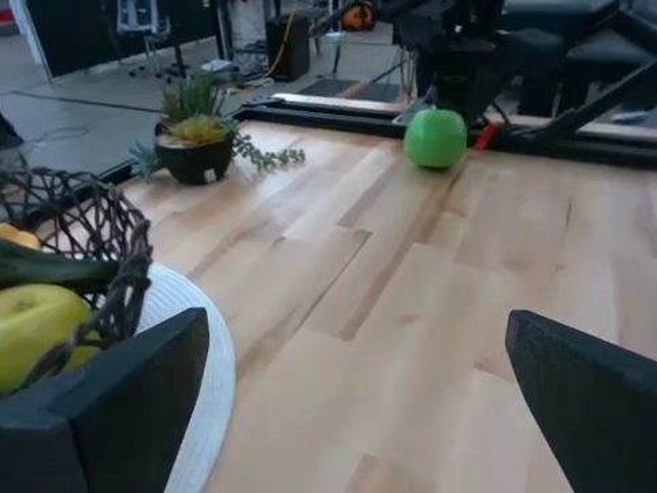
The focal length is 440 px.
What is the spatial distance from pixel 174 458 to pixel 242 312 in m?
0.324

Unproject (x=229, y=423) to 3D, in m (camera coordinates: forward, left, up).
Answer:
(0.307, 0.070, -0.124)

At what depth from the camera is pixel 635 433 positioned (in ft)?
0.228

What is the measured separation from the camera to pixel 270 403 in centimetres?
32.2

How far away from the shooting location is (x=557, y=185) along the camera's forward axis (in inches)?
24.34

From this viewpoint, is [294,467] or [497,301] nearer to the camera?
[294,467]

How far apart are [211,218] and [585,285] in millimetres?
418

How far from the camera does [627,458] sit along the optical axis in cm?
7.1

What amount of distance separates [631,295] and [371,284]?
0.797 ft

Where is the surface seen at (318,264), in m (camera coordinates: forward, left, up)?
(0.474, 0.012, -0.020)

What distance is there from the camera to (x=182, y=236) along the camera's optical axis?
0.515 m

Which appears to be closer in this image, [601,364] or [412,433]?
[601,364]

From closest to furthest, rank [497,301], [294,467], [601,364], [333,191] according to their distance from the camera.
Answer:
[601,364] → [294,467] → [497,301] → [333,191]

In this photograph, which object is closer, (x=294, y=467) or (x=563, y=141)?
(x=294, y=467)

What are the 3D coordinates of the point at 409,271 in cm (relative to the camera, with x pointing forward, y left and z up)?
(46.5, -8.4, -2.6)

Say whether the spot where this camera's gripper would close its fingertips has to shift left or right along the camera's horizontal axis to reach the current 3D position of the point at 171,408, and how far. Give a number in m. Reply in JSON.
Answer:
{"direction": "left", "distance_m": 0.038}

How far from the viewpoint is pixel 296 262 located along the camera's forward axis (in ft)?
1.570

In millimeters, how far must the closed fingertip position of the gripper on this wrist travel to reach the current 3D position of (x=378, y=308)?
310

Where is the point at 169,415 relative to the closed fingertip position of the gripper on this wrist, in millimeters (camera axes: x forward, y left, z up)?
(-26, 39, -12)

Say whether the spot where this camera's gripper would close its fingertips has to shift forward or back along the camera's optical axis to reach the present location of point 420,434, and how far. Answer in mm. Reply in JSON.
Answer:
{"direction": "forward", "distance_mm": 194}

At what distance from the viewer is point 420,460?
28.7cm

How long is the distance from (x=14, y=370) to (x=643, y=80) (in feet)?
2.424

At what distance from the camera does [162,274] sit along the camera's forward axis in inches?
17.90

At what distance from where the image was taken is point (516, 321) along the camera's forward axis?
0.104 metres

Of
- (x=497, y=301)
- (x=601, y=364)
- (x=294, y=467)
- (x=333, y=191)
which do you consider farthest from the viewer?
(x=333, y=191)

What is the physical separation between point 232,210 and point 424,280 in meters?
0.262

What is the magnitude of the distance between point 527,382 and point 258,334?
12.08 inches
